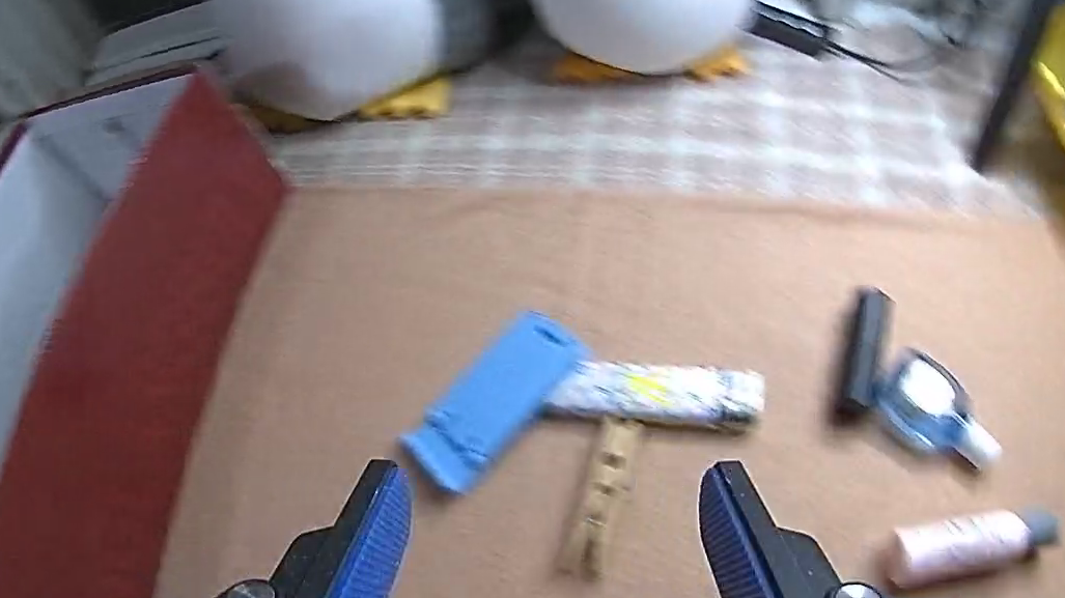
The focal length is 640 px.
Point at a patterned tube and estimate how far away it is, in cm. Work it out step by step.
Pixel: (665, 399)
Edge pixels: (559, 387), (765, 403)
Span in pixels = √((765 − 559)² + (403 − 387)²) = 207 px
Actual span ≈ 8.0 cm
Distance = focal length × actual span ÷ span in pixels = 640 × 8.0 ÷ 207 = 24.7 cm
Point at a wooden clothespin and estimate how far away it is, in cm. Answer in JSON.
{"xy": [603, 503], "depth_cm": 22.4}
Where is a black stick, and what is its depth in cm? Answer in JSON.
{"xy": [862, 352], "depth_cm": 22.9}
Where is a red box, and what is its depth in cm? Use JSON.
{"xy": [105, 358], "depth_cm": 22.3}
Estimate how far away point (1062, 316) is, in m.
0.228
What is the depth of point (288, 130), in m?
0.380
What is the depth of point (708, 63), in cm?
33.0
